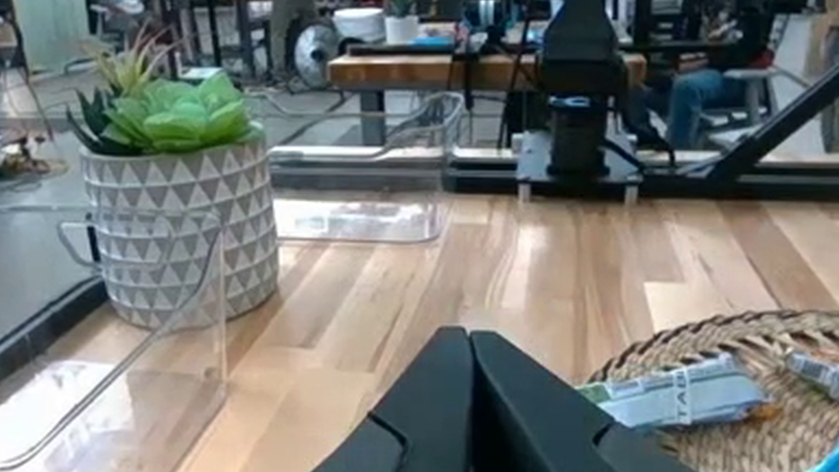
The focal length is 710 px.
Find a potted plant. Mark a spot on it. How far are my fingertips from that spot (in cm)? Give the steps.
Where the fingertips would meet: pixel (478, 368), depth ≈ 11.0 cm
Potted plant: pixel (173, 140), depth ≈ 46.4 cm
Ahead = object depth − fingertip depth = 46.4 − 11.0 = 35.4 cm
Right of the fingertips ≈ -16.7 cm
Down from the fingertips ≈ -8.7 cm
Straight-line distance = √(ahead² + right² + down²) = √(35.4² + (-16.7)² + (-8.7)²) = 40.1 cm
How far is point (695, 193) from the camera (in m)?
0.729
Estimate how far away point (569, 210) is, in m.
0.710
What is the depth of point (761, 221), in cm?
66.3
